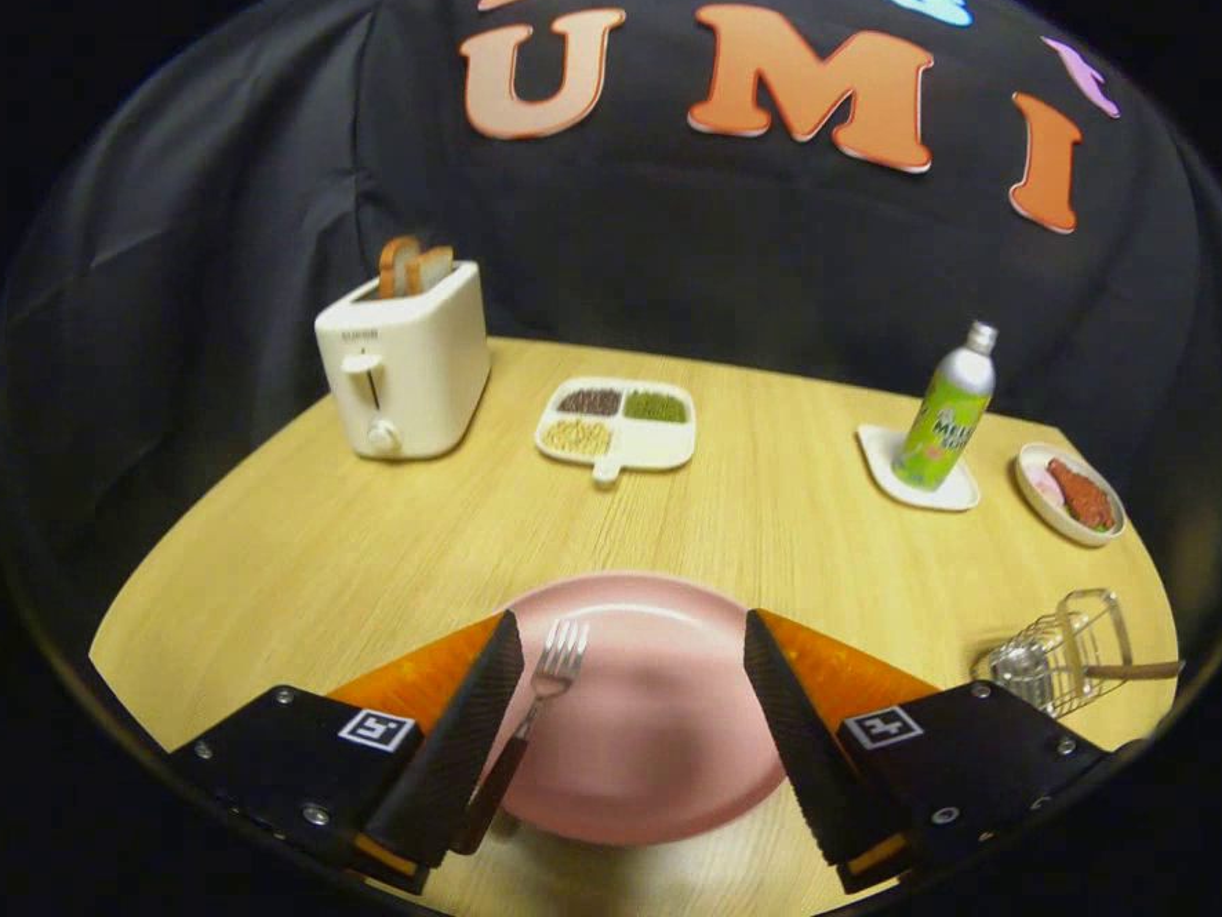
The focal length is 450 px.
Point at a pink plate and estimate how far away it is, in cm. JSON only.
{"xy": [653, 763], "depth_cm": 18.5}
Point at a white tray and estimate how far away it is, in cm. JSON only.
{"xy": [653, 443], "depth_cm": 44.9}
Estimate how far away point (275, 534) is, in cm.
30.3
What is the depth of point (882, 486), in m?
0.405
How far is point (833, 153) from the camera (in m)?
0.457
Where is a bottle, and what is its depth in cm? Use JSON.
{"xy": [959, 395], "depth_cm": 33.3}
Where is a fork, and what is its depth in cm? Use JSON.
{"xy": [566, 643], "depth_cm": 25.2}
